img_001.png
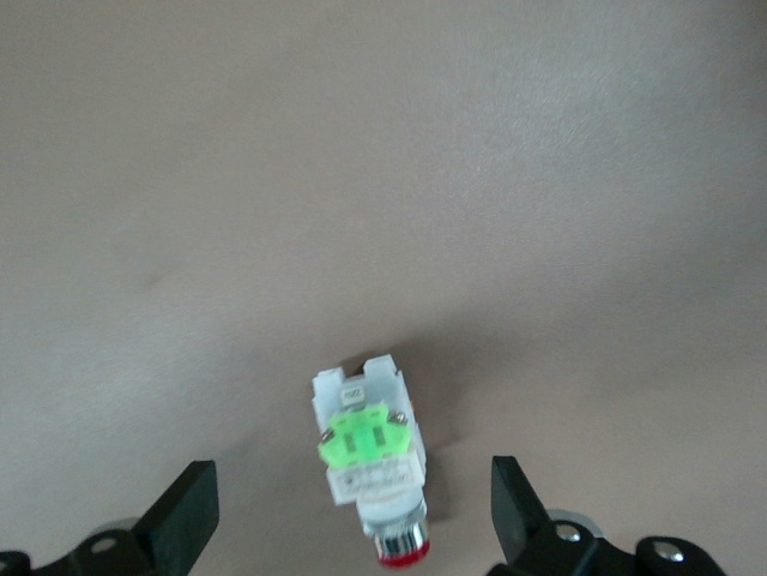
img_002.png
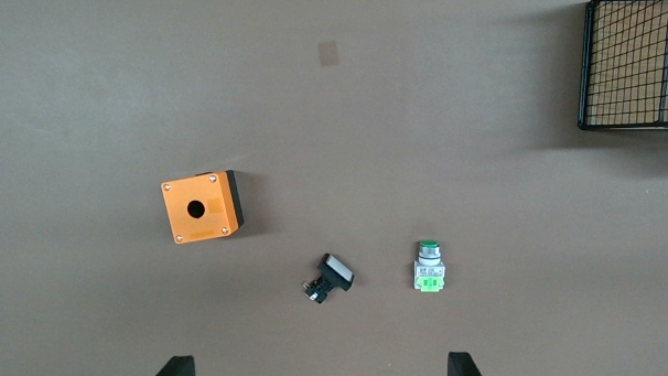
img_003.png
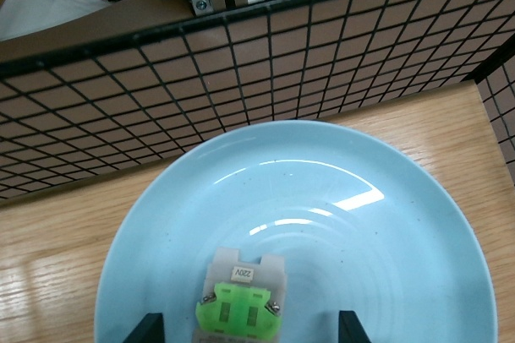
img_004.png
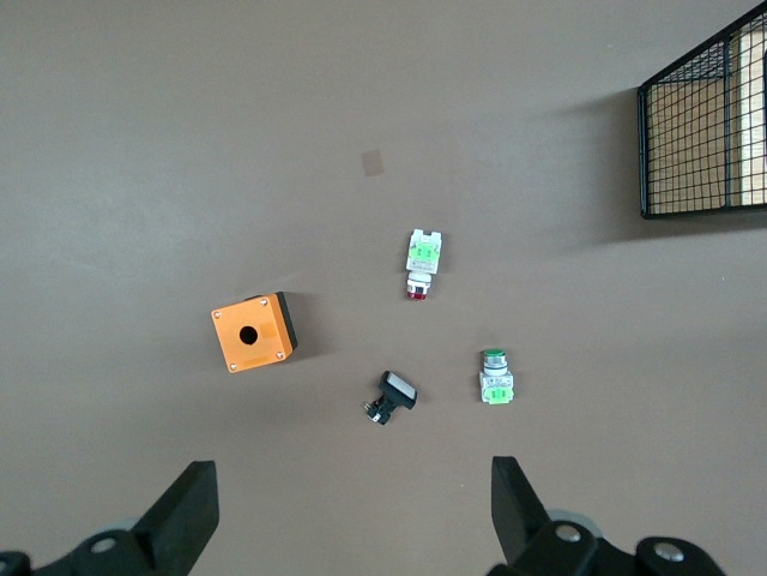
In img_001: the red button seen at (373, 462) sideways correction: 5 mm right
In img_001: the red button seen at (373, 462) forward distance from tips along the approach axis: 14 mm
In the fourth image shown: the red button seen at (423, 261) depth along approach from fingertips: 395 mm
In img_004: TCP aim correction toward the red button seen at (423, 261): 53 mm right, 66 mm up
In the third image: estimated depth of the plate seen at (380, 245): 172 mm
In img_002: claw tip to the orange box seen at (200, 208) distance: 394 mm
